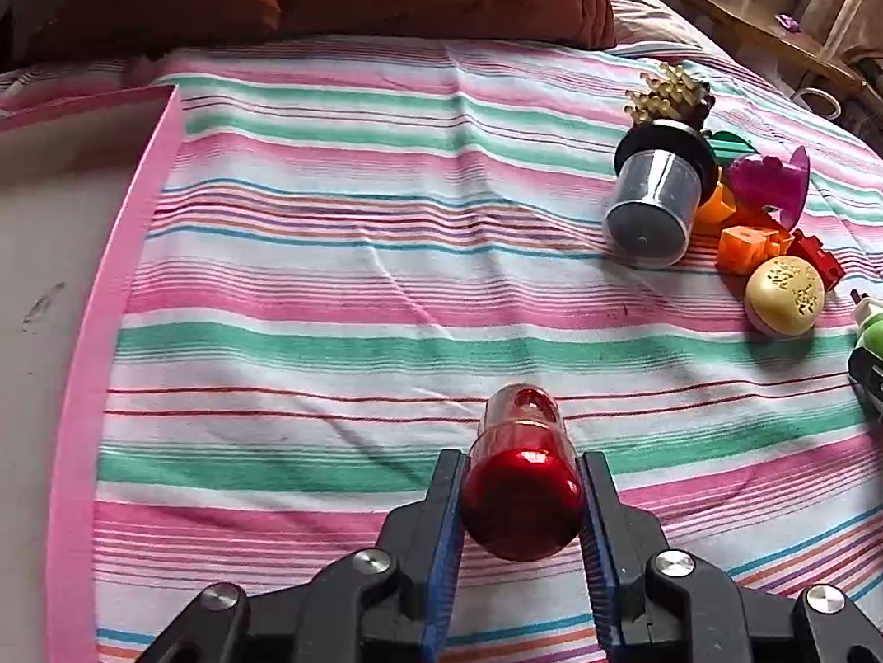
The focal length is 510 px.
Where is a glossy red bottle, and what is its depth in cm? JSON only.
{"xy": [521, 482], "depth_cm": 9.5}
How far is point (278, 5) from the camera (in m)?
0.268
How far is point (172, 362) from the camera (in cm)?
13.9
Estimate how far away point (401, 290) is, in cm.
18.9
